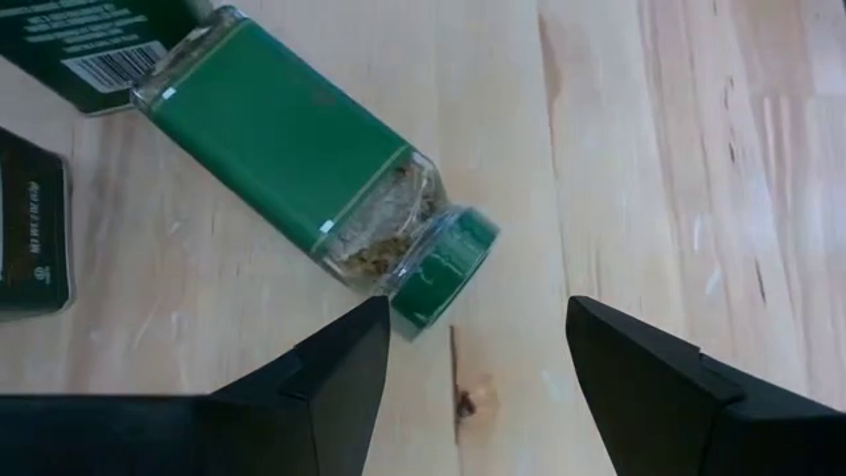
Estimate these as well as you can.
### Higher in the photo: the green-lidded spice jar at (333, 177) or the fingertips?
The green-lidded spice jar at (333, 177).

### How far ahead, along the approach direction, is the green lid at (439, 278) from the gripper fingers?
1.2 centimetres.

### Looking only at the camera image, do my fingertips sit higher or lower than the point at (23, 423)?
Higher.

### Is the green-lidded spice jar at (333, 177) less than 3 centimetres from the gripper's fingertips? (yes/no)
No.

